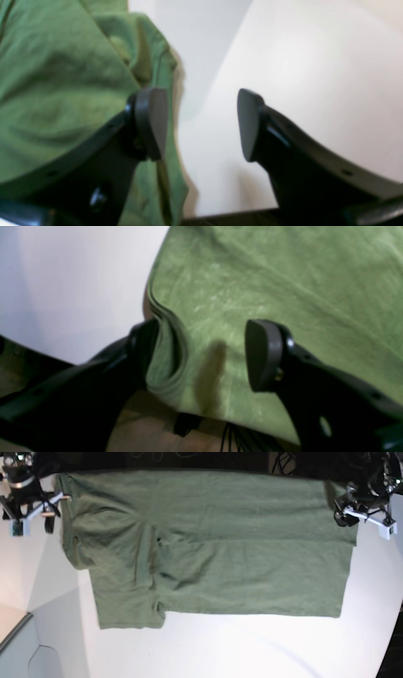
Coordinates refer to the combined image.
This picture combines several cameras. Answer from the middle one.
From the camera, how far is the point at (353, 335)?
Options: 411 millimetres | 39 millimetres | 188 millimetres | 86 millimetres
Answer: 188 millimetres
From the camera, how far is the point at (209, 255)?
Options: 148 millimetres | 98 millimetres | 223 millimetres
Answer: 148 millimetres
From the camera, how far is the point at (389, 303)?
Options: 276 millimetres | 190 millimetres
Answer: 190 millimetres
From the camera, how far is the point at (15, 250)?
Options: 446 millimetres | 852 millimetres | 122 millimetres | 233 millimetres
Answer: 122 millimetres
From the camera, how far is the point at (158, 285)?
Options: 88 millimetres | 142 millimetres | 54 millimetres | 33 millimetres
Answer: 142 millimetres
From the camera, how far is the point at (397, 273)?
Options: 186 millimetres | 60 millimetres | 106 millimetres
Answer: 186 millimetres
